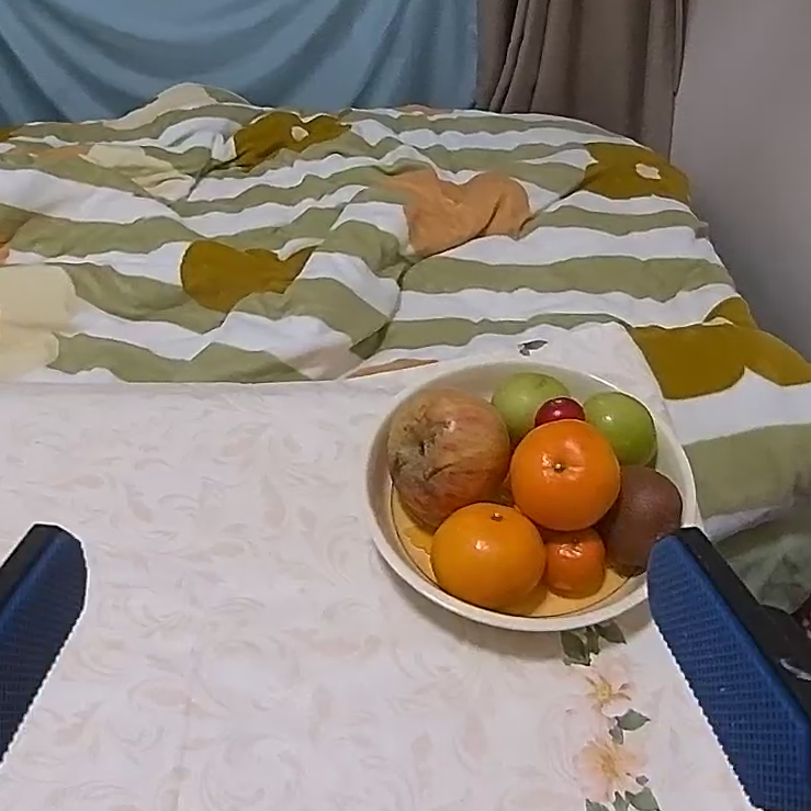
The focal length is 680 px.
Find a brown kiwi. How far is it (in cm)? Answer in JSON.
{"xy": [648, 513], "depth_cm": 32.7}
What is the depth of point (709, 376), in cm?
60.4
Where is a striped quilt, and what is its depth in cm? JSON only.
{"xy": [142, 251], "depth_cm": 91.5}
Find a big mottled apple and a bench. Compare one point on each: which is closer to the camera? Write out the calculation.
Big mottled apple: pixel (447, 458), depth ≈ 34.7 cm
Bench: pixel (250, 746), depth ≈ 28.8 cm
Depths: 28.8 < 34.7
Answer: bench
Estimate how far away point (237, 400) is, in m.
0.479
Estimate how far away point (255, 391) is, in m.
0.494
